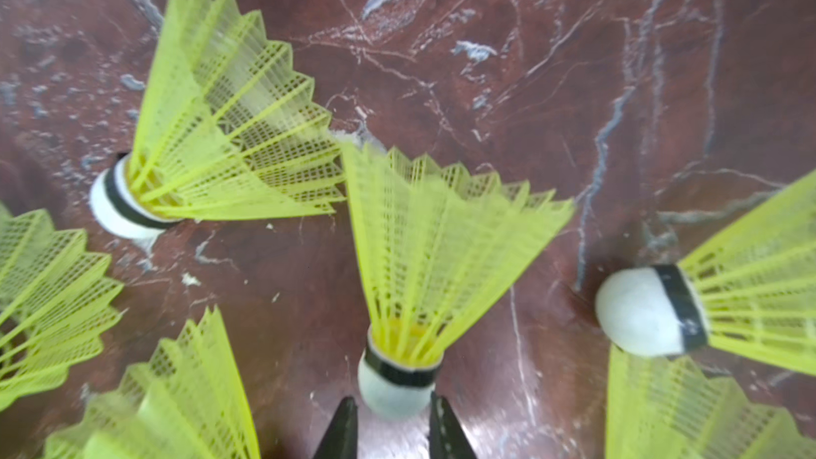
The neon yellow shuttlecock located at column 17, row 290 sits 5.8 inches from the gripper's fingertips.
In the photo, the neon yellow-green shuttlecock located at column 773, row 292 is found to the right of the gripper.
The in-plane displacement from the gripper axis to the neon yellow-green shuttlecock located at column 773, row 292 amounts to 4.0 inches to the right and 1.3 inches up.
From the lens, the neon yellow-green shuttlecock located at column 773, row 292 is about 3.5 inches away.
